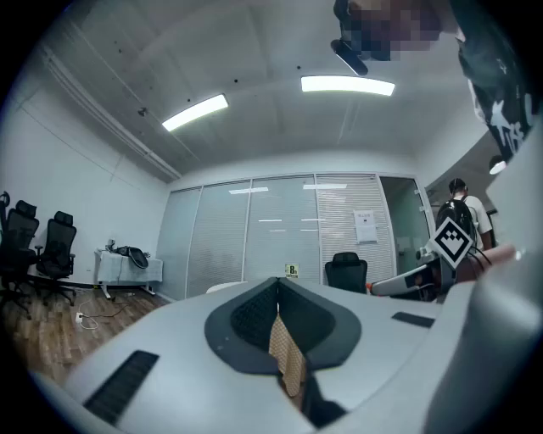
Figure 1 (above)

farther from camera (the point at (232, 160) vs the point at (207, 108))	the point at (232, 160)
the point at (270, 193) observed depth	2.08 meters
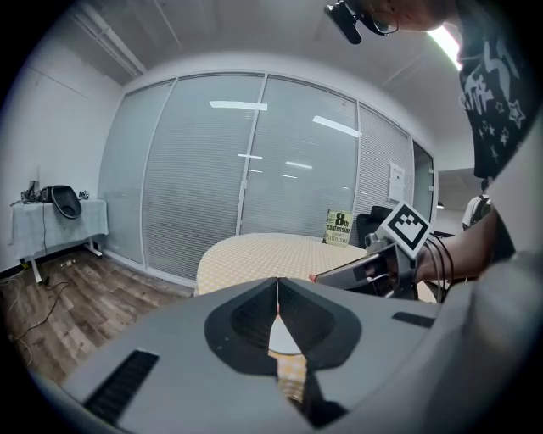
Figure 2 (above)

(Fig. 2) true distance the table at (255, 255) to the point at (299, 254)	0.22 meters
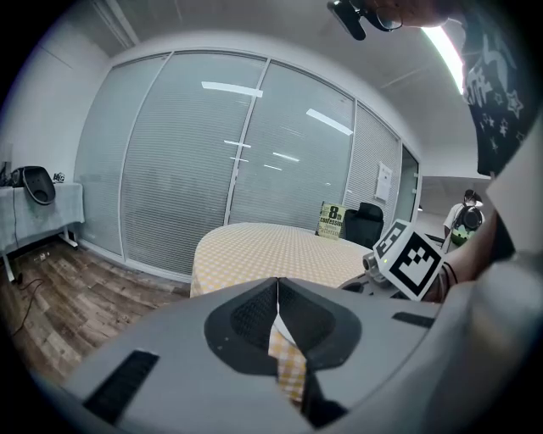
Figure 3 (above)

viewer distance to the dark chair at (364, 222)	1.21 meters
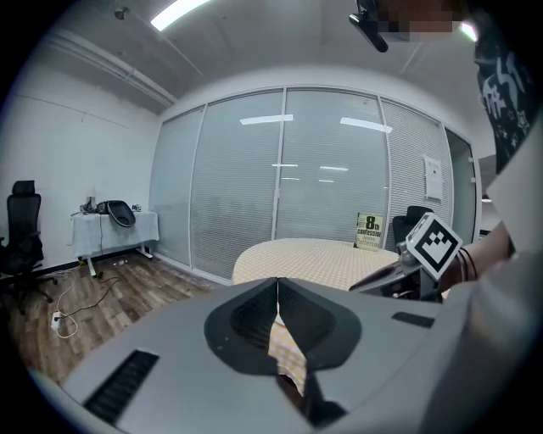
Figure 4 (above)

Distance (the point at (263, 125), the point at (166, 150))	1.58 meters
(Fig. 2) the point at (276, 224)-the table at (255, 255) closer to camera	the table at (255, 255)
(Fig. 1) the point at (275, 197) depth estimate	2.05 meters
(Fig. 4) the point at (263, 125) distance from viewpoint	1.20 meters
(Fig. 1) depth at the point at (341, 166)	2.01 meters
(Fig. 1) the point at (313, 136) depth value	2.31 meters
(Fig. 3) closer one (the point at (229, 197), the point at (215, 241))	the point at (215, 241)
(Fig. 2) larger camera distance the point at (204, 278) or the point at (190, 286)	the point at (190, 286)
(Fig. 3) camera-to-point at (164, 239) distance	0.92 meters
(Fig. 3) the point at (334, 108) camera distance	1.06 meters
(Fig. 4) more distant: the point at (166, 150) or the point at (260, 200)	the point at (166, 150)
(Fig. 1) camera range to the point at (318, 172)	2.03 meters
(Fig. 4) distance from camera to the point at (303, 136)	1.13 meters
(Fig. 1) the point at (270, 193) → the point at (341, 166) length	1.34 meters
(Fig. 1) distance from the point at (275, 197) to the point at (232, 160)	1.33 meters
